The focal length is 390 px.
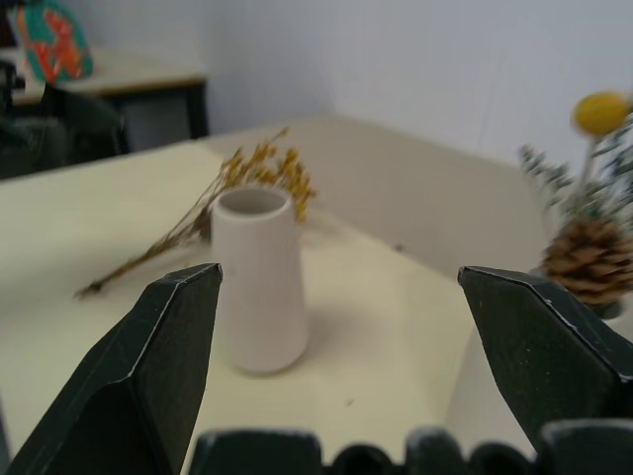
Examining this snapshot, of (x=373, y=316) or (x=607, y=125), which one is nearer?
(x=607, y=125)

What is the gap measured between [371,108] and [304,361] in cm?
66.8

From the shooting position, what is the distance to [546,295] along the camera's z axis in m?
0.073

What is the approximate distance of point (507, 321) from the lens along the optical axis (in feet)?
0.270

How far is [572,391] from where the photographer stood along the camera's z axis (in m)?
0.065

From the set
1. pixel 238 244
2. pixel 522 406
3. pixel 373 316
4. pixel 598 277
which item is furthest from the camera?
pixel 373 316

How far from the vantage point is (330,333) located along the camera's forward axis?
37.3 centimetres

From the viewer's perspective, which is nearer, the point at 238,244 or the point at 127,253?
the point at 238,244

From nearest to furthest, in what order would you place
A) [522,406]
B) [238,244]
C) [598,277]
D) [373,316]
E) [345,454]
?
[345,454] → [522,406] → [598,277] → [238,244] → [373,316]

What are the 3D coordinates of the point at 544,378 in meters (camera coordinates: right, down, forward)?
(0.043, 0.026, 0.071)

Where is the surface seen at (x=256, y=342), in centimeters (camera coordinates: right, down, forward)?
(-4.2, 8.1, 29.9)

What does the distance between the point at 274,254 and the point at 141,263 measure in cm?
24.8

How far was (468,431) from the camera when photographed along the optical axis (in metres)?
0.234

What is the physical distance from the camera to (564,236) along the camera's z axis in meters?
0.191

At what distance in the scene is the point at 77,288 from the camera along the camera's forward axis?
0.418m

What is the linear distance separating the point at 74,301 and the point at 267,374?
226 millimetres

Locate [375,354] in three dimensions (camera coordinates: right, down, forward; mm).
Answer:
(58, 107, 354)

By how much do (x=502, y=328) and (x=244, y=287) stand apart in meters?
0.212

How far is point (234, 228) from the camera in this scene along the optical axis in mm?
258

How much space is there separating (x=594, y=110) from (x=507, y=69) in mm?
541

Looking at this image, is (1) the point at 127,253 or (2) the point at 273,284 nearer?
(2) the point at 273,284

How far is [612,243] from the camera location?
0.591 ft
